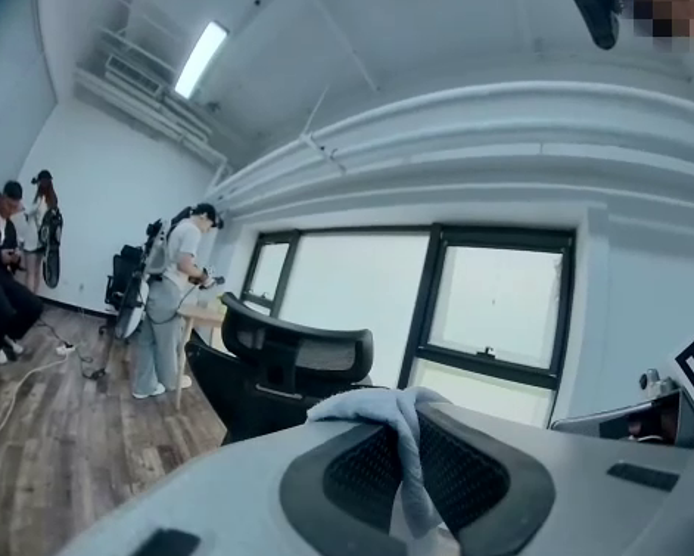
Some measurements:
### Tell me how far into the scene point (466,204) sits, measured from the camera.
Around 112.3 cm.

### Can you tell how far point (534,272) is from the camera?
Approximately 102.9 cm.

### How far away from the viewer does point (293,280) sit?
About 244.9 cm.

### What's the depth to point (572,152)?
65.7 cm from the camera.

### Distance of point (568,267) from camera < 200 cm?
yes

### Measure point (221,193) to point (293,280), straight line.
About 144.2 cm apart.

